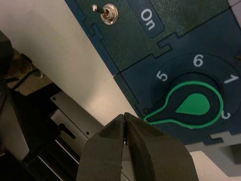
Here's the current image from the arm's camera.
closest between the point at (x=73, y=93) and the teal knob located at (x=191, y=103):
the teal knob located at (x=191, y=103)
farthest of the point at (x=176, y=163) and the point at (x=219, y=139):
the point at (x=219, y=139)
spatial distance the point at (x=174, y=97) to the teal knob located at (x=191, y=103):
1.4 centimetres
the point at (x=221, y=78) to the point at (x=7, y=31) dist:
38.7 centimetres
depth of the point at (x=7, y=31):
32.2 centimetres
the point at (x=174, y=97) depth (from camera):
13.1 centimetres
